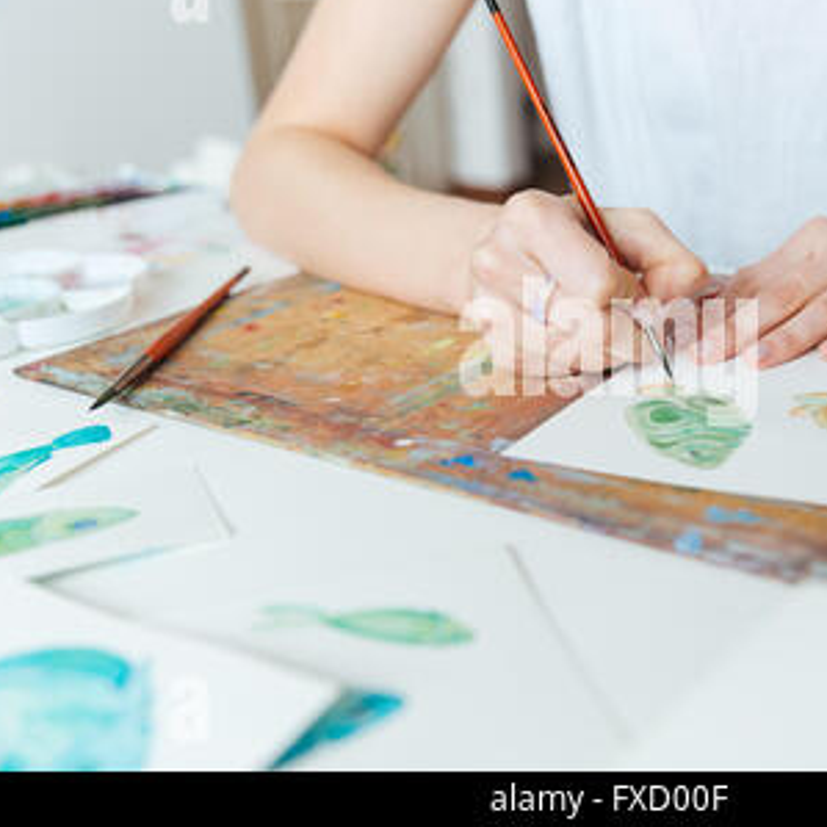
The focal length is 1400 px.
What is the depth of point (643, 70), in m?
0.916
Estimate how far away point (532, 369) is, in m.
0.644
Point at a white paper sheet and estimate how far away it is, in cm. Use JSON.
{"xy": [784, 435], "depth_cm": 57.2}
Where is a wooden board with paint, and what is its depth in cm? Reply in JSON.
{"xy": [452, 435], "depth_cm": 57.7}
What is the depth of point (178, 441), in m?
0.589
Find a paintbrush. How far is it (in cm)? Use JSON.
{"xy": [565, 153], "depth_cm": 66.0}
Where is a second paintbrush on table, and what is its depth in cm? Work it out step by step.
Position in the image: (167, 344)
Edge pixels: (92, 410), (247, 269)
Apparent size = √((247 − 92)² + (410 − 269)²) = 210 px
Actual size ≈ 10.0 cm
Distance from the camera = focal length × actual size ÷ apparent size = 1400 × 10.0 ÷ 210 = 66.7 cm
